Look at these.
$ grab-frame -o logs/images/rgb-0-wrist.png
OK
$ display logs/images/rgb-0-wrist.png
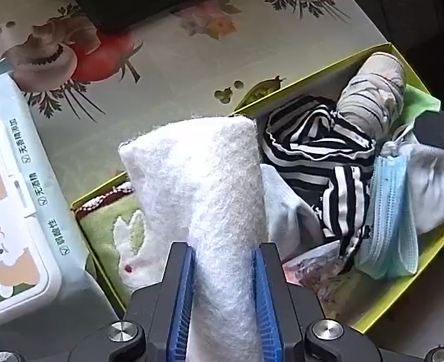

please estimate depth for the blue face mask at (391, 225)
The blue face mask at (391, 225) lies at roughly 23.5 centimetres from the camera.

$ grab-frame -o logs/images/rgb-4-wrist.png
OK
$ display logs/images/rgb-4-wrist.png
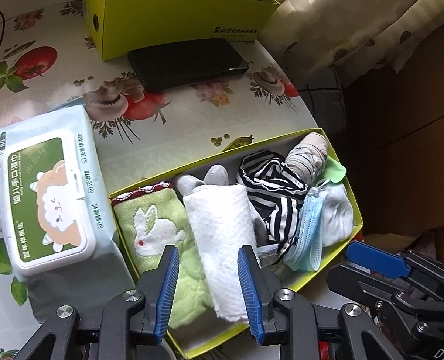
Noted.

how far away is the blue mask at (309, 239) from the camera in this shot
The blue mask at (309, 239) has a depth from the camera of 21.4 centimetres.

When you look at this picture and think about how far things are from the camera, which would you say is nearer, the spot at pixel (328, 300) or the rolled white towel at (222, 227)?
In this photo, of the spot at pixel (328, 300) and the rolled white towel at (222, 227), the one closer to the camera is the rolled white towel at (222, 227).

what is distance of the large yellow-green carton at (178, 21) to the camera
From the look of it, the large yellow-green carton at (178, 21) is 24.0 centimetres from the camera.

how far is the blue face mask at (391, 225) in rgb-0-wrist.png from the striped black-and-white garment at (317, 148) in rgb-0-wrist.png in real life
The distance from the striped black-and-white garment at (317, 148) in rgb-0-wrist.png to the blue face mask at (391, 225) in rgb-0-wrist.png is 6.9 centimetres.

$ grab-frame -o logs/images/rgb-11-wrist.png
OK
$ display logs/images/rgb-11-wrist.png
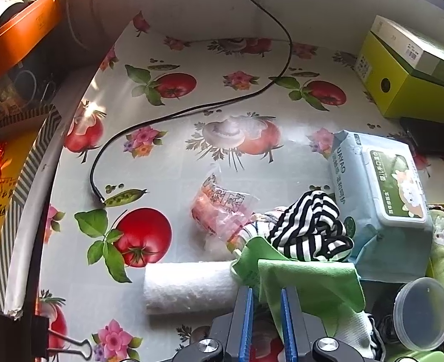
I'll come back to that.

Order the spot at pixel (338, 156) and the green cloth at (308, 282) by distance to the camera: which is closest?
Comparing how far the spot at pixel (338, 156) and the green cloth at (308, 282) are from the camera, the nearer is the green cloth at (308, 282).

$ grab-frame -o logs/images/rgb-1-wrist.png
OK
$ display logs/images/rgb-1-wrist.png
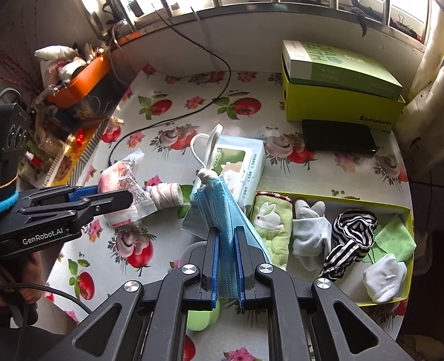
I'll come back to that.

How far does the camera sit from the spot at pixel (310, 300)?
The camera is separated from the spot at pixel (310, 300) by 6.0 centimetres.

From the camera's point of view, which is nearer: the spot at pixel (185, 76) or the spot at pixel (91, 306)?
Weighing the spot at pixel (185, 76) against the spot at pixel (91, 306) for camera distance, the nearer is the spot at pixel (91, 306).

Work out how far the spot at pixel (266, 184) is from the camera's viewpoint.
The spot at pixel (266, 184) appears at a camera distance of 31.0 centimetres.

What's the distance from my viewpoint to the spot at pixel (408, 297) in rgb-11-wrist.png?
The distance between the lens and the spot at pixel (408, 297) in rgb-11-wrist.png is 16.7 centimetres.

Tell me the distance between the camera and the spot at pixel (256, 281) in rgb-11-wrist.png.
The z-distance from the camera to the spot at pixel (256, 281) in rgb-11-wrist.png is 20.9 centimetres.

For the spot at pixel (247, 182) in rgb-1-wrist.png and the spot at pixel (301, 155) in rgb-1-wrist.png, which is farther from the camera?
Comparing how far the spot at pixel (247, 182) in rgb-1-wrist.png and the spot at pixel (301, 155) in rgb-1-wrist.png are from the camera, the farther is the spot at pixel (301, 155) in rgb-1-wrist.png.

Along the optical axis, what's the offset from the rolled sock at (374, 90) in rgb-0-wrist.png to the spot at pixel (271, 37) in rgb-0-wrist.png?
Relative to the rolled sock at (374, 90) in rgb-0-wrist.png, the spot at pixel (271, 37) in rgb-0-wrist.png is further back by 5.1 centimetres.

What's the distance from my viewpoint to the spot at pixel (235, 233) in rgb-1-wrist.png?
From the look of it, the spot at pixel (235, 233) in rgb-1-wrist.png is 11.1 centimetres from the camera.

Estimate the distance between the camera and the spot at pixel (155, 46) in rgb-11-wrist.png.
The spot at pixel (155, 46) in rgb-11-wrist.png lies at roughly 44.3 centimetres from the camera.

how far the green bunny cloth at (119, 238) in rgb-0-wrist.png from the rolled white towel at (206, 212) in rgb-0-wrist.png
The distance of the green bunny cloth at (119, 238) in rgb-0-wrist.png from the rolled white towel at (206, 212) in rgb-0-wrist.png is about 8.3 centimetres.

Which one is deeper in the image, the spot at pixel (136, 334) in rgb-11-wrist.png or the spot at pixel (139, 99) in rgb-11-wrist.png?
Out of the spot at pixel (139, 99) in rgb-11-wrist.png and the spot at pixel (136, 334) in rgb-11-wrist.png, the one further from the camera is the spot at pixel (139, 99) in rgb-11-wrist.png.

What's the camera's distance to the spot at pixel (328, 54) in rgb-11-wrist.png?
The spot at pixel (328, 54) in rgb-11-wrist.png lies at roughly 46.5 centimetres from the camera.

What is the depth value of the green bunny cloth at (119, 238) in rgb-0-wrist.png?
Along the camera's viewing axis, the green bunny cloth at (119, 238) in rgb-0-wrist.png is 18.6 centimetres out.

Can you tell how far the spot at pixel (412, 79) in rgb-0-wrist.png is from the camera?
Looking through the camera, the spot at pixel (412, 79) in rgb-0-wrist.png is about 30.0 centimetres away.

